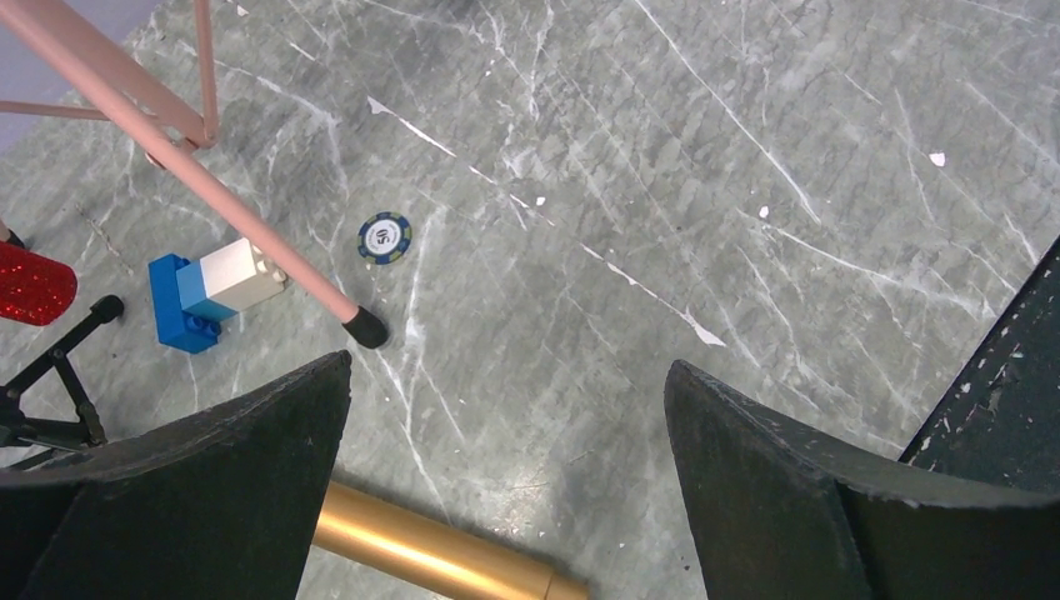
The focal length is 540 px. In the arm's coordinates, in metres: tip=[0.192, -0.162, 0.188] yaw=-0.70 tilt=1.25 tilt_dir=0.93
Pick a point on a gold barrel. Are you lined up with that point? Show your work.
Gold barrel: pixel (376, 534)
Spot straight below the gripper: (576, 440)
Error right in the picture ≈ -0.105 m
Error up in the picture ≈ -0.051 m
Picture right, in the arm's axes = (cos(yaw), sin(yaw)) = (cos(-0.70), sin(-0.70)) = (0.765, -0.644)
Picture up, in the arm's axes = (-sin(yaw), cos(yaw)) = (0.644, 0.765)
Move = error right * picture right + error up * picture up = -0.105 * (0.765, -0.644) + (-0.051) * (0.644, 0.765) = (-0.113, 0.029) m
Goal = tip + move = (0.192, -0.162) + (-0.113, 0.029) = (0.079, -0.133) m
Distance to move = sqrt((-0.113)^2 + 0.029^2) = 0.117 m
Lined up (within 0.02 m)? 0.117 >= 0.02, so no
